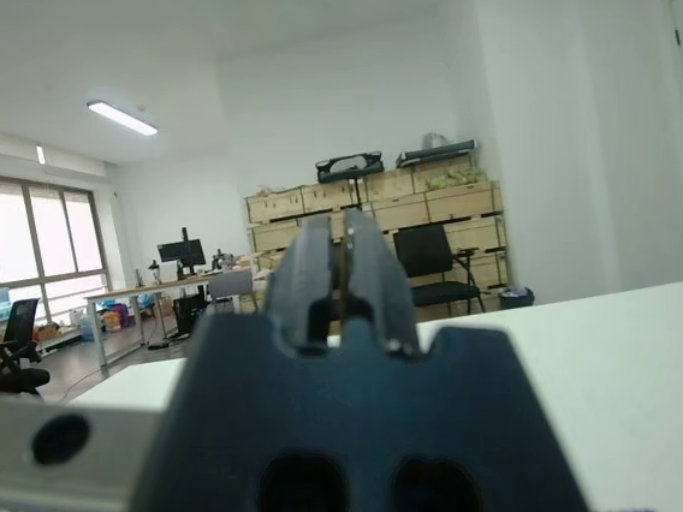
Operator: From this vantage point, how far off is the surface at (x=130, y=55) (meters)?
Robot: I'd say 3.22 m.
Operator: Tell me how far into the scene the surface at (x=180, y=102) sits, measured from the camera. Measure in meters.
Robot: The depth is 4.10 m.
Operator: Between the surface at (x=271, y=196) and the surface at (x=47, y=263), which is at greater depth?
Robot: It would be the surface at (x=47, y=263).
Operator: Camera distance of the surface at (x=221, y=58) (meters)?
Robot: It's 3.53 m away.
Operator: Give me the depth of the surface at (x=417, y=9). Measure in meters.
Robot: I'd say 3.37 m.
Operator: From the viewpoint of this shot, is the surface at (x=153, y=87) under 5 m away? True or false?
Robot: True
